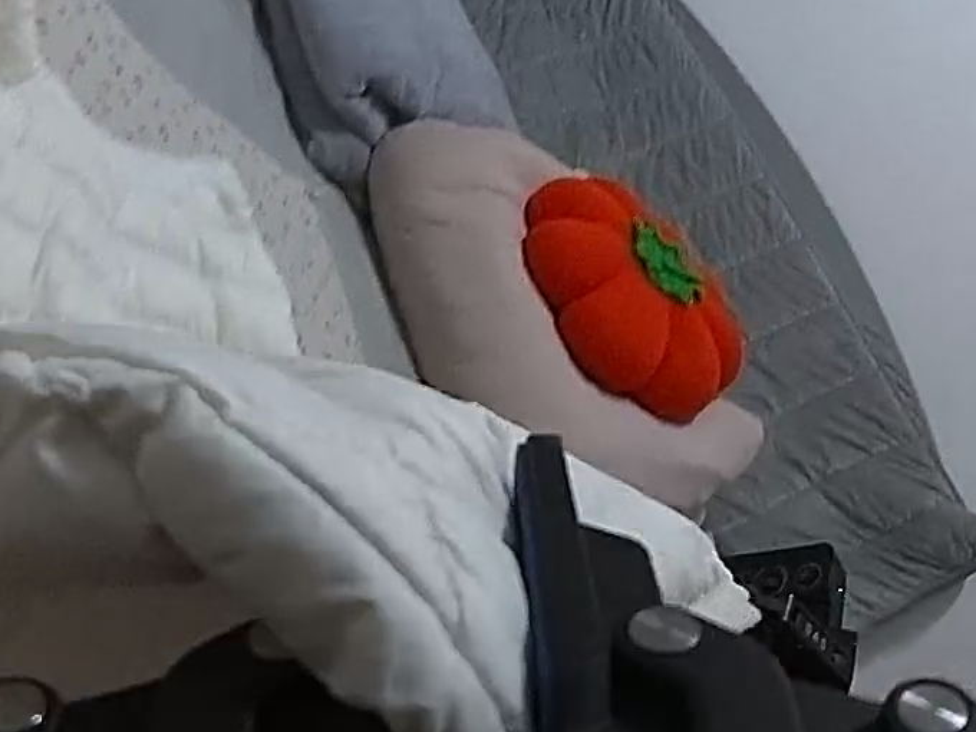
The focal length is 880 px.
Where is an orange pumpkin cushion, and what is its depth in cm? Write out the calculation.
Pixel: (625, 293)
Opposite edges: (545, 182), (706, 408)
Apparent size = √((706 − 545)² + (408 − 182)²) = 277 px
True size ≈ 35.7 cm
Depth = focal length × true size / apparent size = 880 × 35.7 / 277 = 113.4 cm
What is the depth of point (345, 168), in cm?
110.4
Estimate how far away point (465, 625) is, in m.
0.077
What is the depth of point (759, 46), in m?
1.736
